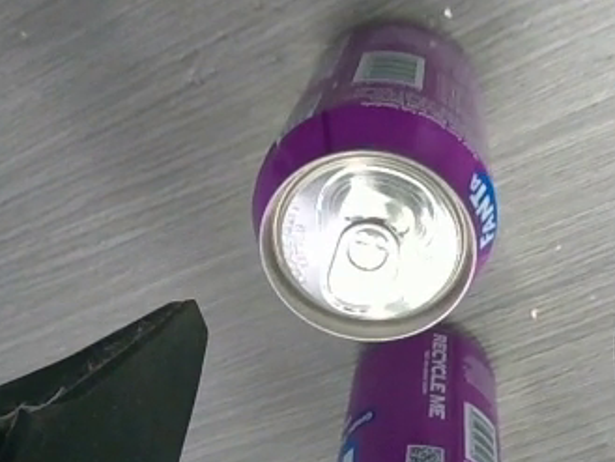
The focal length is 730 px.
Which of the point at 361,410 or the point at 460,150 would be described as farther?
the point at 361,410

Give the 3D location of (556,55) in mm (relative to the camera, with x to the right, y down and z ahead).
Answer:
(91, -65, 260)

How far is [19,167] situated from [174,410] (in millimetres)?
215

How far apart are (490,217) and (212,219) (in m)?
0.158

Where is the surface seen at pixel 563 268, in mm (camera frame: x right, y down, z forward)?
(109, 16, 301)

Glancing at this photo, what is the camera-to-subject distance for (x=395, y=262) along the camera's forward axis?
0.595 ft

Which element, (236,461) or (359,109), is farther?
(236,461)

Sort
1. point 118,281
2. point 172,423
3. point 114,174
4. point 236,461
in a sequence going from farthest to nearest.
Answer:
point 236,461, point 118,281, point 114,174, point 172,423

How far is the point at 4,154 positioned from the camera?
1.052 ft

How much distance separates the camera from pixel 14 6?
0.289 metres

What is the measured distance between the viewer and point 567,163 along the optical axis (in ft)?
0.914

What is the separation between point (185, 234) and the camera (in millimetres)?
324

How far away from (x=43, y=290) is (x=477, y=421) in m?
0.204

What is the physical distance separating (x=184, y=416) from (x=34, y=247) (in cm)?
21.9

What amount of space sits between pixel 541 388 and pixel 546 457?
0.045 metres

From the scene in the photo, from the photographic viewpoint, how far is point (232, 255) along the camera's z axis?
1.068 feet

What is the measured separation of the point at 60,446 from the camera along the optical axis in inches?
3.79

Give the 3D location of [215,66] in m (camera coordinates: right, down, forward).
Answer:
(-0.034, -0.062, 0.286)

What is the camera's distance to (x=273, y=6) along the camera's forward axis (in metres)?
0.271

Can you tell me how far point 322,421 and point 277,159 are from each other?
0.210 meters

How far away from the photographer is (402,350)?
0.306 meters

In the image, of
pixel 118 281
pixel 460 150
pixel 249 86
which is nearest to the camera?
pixel 460 150

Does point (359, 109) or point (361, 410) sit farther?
point (361, 410)
